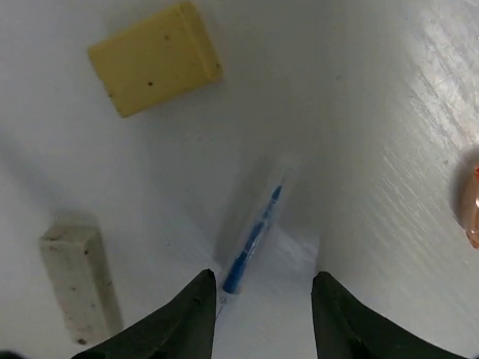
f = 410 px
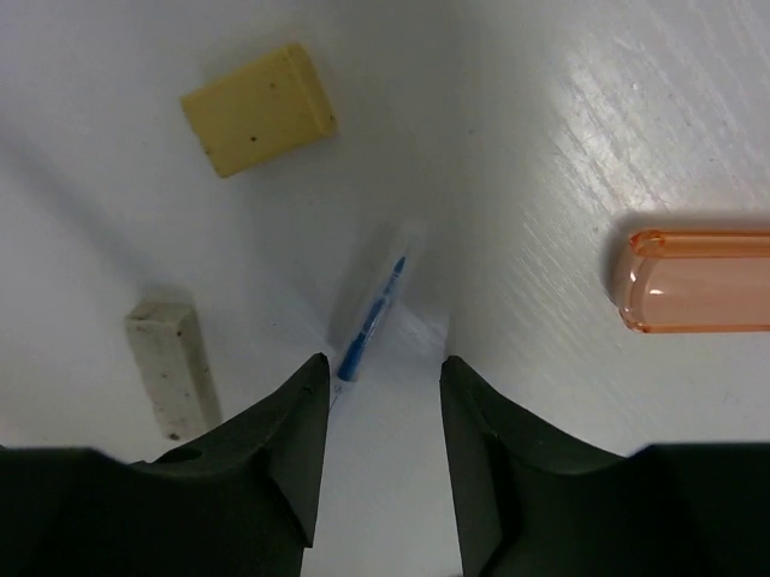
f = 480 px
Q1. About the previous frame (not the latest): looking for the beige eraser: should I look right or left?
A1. Left

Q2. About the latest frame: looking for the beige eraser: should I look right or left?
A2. Left

